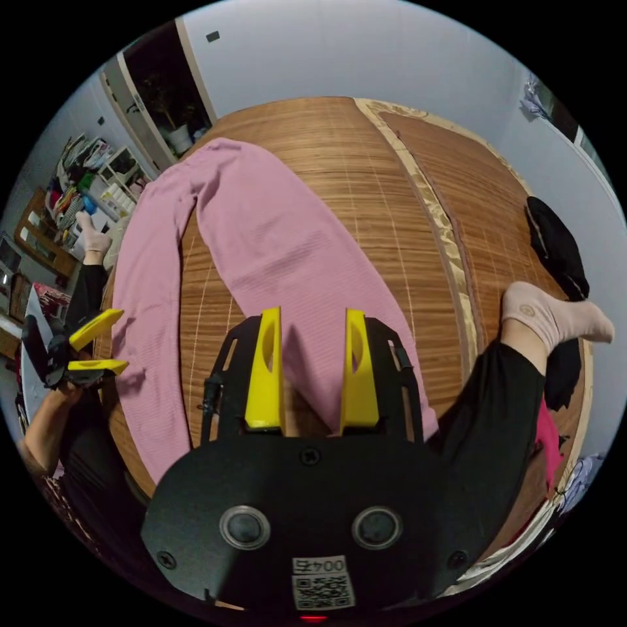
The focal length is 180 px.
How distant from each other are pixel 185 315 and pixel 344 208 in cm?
33.3

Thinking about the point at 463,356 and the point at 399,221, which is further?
the point at 399,221

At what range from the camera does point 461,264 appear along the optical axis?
0.25 m

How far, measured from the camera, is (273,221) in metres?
0.29

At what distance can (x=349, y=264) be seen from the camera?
0.843 feet

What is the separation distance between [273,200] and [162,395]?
1.334 feet

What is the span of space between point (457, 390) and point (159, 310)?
0.50 metres

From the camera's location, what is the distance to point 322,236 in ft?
0.91

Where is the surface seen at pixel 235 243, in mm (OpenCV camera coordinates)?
(-138, -129, 287)

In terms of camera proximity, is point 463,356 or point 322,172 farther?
point 322,172

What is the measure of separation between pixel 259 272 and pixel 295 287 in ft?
0.21

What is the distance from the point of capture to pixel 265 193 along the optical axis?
32.0 centimetres

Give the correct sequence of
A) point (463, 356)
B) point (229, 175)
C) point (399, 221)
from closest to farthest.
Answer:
1. point (463, 356)
2. point (399, 221)
3. point (229, 175)

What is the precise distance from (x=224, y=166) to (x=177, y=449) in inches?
25.90

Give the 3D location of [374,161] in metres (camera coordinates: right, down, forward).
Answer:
(0.147, -0.376, 0.332)

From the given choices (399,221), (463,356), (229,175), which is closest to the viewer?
(463,356)

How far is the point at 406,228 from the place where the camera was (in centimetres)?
27.0

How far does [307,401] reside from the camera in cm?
21.6

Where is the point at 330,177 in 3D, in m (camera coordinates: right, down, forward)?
(0.035, -0.297, 0.321)

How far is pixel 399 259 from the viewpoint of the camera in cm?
25.5

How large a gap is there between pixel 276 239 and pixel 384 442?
0.30 meters

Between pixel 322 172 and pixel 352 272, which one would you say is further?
pixel 322 172

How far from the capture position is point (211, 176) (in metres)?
0.35
